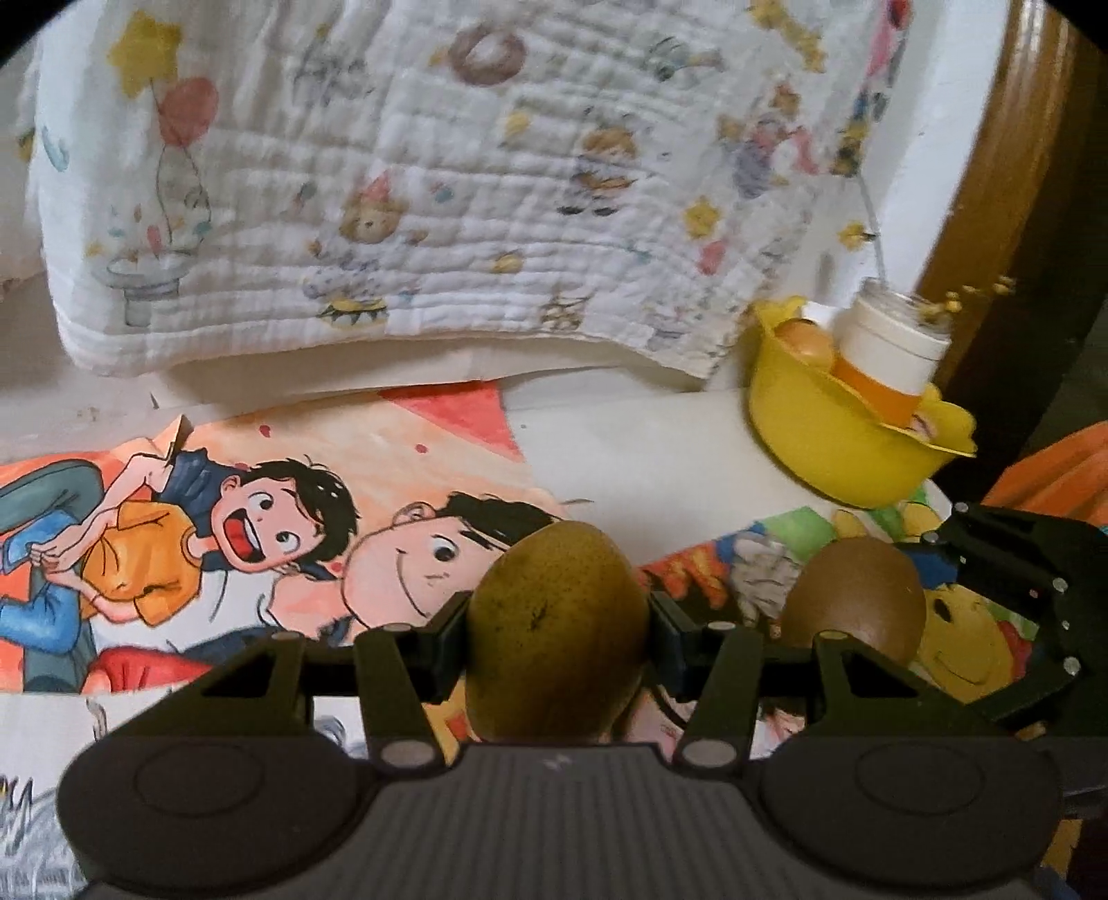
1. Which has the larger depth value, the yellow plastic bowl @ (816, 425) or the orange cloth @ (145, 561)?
yellow plastic bowl
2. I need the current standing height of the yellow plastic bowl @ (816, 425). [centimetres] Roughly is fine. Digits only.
9
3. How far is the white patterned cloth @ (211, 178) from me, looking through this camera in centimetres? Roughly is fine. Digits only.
13
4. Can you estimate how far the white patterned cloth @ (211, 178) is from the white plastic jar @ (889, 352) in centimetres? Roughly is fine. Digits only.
39
